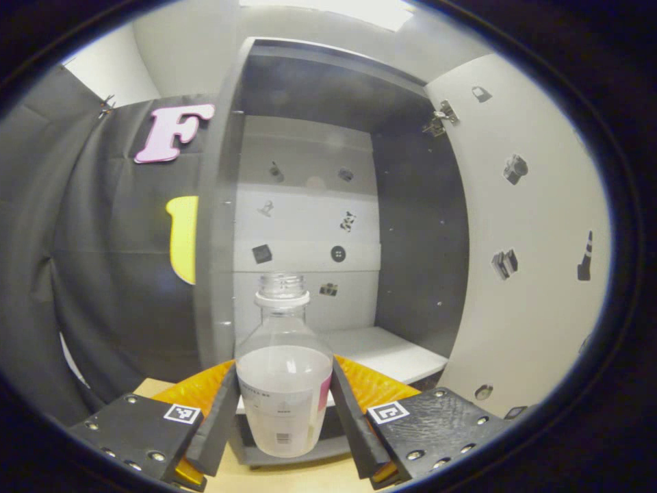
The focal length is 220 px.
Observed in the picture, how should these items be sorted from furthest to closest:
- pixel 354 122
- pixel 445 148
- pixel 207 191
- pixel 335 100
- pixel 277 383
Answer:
pixel 354 122 → pixel 335 100 → pixel 445 148 → pixel 207 191 → pixel 277 383

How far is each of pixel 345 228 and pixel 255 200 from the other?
9.08 inches

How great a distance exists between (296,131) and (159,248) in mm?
563

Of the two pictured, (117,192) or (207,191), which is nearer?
(207,191)

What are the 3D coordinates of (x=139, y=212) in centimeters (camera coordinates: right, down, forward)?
(-59.3, -13.0, 49.5)

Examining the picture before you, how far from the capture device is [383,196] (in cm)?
56.5

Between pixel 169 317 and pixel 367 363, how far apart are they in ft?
1.87

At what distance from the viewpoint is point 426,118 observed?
0.36 metres

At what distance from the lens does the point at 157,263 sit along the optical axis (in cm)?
50.1

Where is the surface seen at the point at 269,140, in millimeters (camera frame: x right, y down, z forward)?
(-137, -314, 488)

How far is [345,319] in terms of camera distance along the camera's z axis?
536mm

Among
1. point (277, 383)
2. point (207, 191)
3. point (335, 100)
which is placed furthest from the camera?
point (335, 100)

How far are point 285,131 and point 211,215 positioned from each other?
47.2 cm

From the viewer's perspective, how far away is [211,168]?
0.16 m

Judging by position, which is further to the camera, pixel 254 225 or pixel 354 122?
pixel 354 122

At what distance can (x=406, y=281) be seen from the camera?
18.63 inches

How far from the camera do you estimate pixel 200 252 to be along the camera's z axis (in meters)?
0.15

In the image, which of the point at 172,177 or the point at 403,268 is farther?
the point at 172,177

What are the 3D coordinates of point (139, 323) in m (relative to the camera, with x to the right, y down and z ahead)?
(-0.571, 0.282, 0.450)

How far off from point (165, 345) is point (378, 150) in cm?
93.7

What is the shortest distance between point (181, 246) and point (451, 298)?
684 millimetres

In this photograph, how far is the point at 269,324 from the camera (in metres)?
0.11

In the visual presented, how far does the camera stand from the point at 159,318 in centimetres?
48.1
